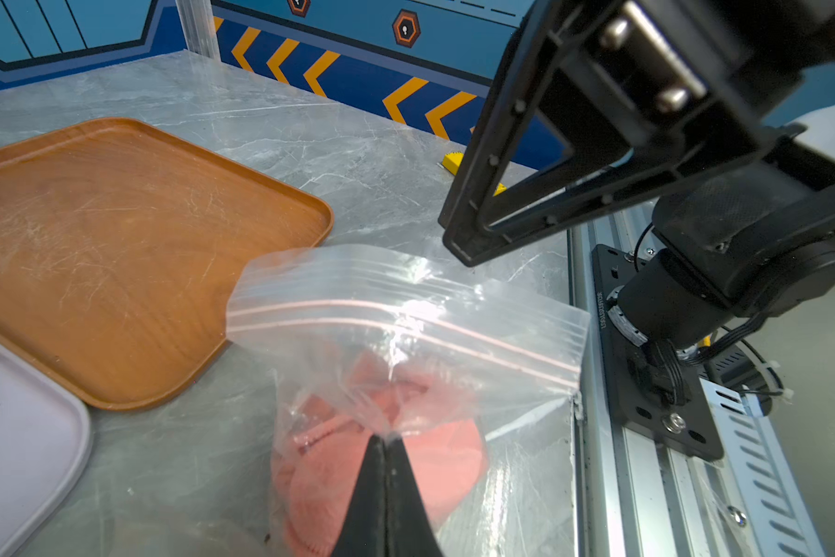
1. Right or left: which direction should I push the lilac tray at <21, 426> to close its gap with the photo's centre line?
right
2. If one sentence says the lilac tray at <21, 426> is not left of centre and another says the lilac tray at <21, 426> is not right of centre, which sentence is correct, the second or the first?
the second
